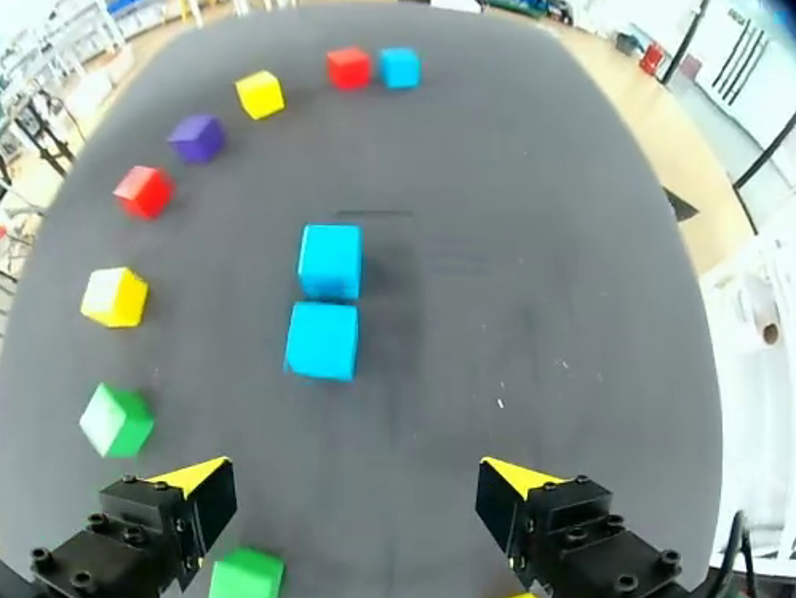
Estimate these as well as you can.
> Pushing the small green cube @ (x=246, y=576) in a straight line until it touches the yellow cube @ (x=114, y=293): which way does the small green cube @ (x=246, y=576) travel in the camera's view, right or left? Return JSON.
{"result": "left"}
> Keeping the yellow cube @ (x=114, y=293) visible while masking the small green cube @ (x=246, y=576), from which side of the image should a card slide in: right or left? Return JSON.
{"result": "right"}
> Viewing this photo on a small screen that starts at the top and scrolls down, which of the small green cube @ (x=246, y=576) or the blue cube @ (x=323, y=328) comes into view last? Return JSON.
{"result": "the small green cube"}
> An arrow in the image starts at the red cube @ (x=143, y=192) and ends at the blue cube @ (x=323, y=328). Ignoring vertical movement, which way does it point, left or right? Return JSON.
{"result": "right"}
> If the robot pushed the red cube @ (x=143, y=192) sideways toward the blue cube @ (x=323, y=328), would it push to the right or left, as seen by the camera? Return JSON.
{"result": "right"}
